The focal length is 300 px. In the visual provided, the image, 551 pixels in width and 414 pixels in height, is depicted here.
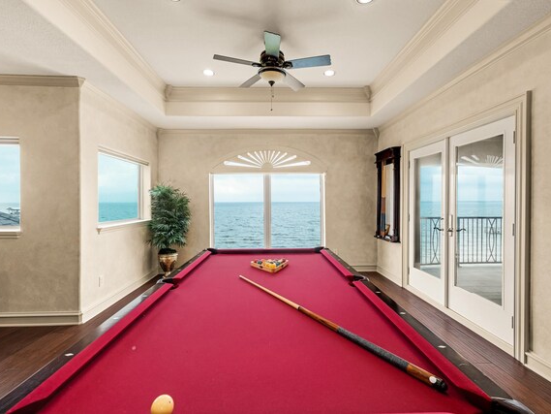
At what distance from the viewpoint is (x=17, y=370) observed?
88.7 inches

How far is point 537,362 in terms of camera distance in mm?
2111

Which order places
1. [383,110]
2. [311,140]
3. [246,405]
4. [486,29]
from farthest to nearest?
[311,140], [383,110], [486,29], [246,405]

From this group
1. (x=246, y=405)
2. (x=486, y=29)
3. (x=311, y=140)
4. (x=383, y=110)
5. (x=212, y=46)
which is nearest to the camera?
(x=246, y=405)

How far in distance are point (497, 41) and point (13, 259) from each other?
4.85 m

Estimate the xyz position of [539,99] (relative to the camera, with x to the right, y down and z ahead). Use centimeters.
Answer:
(193, -78, 212)

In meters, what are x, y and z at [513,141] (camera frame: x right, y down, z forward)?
(1.94, -0.54, 2.36)

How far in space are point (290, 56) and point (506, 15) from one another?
1.98 m

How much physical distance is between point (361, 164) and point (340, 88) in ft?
4.62

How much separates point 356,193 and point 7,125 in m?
4.67

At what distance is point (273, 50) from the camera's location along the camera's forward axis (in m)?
2.62

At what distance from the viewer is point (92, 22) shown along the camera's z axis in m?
2.51

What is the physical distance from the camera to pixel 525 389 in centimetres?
193

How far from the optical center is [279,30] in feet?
9.12

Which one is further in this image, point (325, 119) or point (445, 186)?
point (325, 119)

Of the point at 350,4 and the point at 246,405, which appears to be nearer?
the point at 246,405

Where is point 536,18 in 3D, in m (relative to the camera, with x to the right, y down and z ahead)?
(1.81, -1.30, 2.01)

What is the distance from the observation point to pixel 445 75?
9.52 feet

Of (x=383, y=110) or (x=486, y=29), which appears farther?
(x=383, y=110)

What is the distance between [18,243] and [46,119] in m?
1.30

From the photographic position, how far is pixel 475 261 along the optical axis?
294cm

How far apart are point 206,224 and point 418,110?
3.64 meters

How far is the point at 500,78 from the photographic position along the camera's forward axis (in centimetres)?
246
